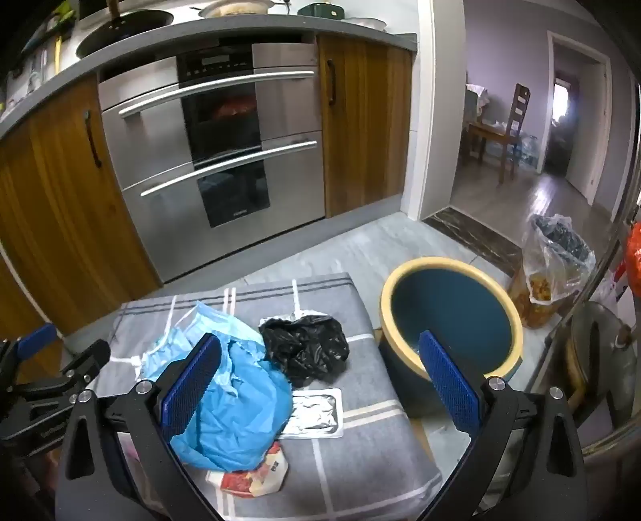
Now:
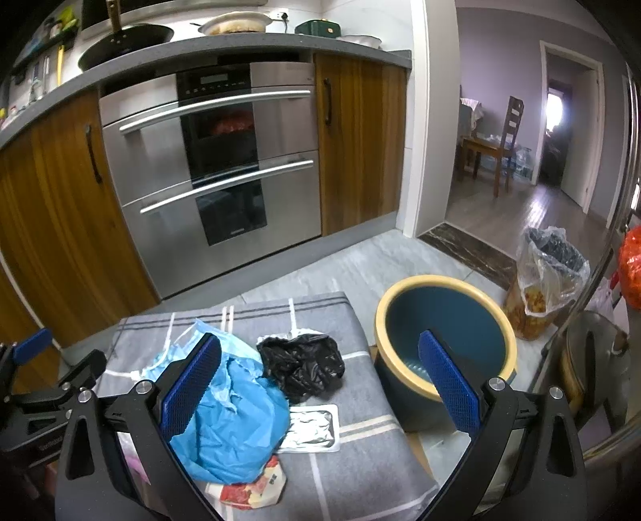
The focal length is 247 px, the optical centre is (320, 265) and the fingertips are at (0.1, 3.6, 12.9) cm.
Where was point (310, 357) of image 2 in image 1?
[314, 340]
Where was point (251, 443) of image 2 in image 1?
[252, 429]
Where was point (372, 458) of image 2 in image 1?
[376, 444]
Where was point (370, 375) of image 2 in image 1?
[374, 358]
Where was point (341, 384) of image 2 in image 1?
[345, 367]
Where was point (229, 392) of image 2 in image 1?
[230, 376]
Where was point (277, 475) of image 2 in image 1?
[278, 461]
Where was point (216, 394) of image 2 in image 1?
[217, 377]
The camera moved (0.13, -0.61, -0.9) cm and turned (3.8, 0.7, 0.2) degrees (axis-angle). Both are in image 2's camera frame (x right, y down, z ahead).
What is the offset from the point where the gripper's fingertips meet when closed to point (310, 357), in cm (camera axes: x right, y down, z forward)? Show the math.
Match in image 1: (314, 340)
Lens distortion: small
With the camera's turn undone = (314, 340) rotated by (-3.8, -0.7, -0.2) degrees = (311, 358)
Disparity in x = 311 − 310 = 1 px, too small to triangulate
Depth ≈ 31.4 cm
Right of the camera ≈ -1.4 cm
Down from the camera ≈ 12.4 cm
From the fingertips = (right, down, depth) − fingertips = (-1.4, 12.4, 31.4) − (0.1, 3.6, 12.9) = (-1.5, 8.8, 18.5) cm
Between the fingers? no
